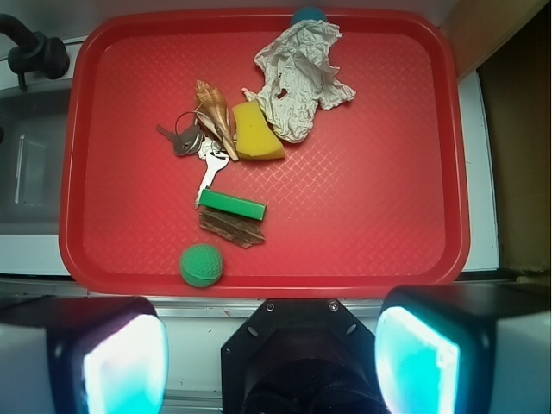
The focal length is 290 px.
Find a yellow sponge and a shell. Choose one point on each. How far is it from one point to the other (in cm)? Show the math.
Yellow sponge: pixel (255, 138), depth ≈ 30.5 cm
Shell: pixel (214, 108), depth ≈ 30.5 cm
Offset across the image ≈ 5.6 cm
Depth offset = 30.5 - 30.5 = 0.0 cm
Distance = √(offset across the image² + depth offset²) = √(5.6² + 0.0²) = 5.6 cm
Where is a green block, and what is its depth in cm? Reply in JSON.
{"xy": [231, 203], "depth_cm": 29.4}
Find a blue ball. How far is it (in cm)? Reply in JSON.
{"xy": [308, 15], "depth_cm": 30.4}
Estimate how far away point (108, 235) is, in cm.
31.2
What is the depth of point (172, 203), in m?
0.314
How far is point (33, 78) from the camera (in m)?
0.343
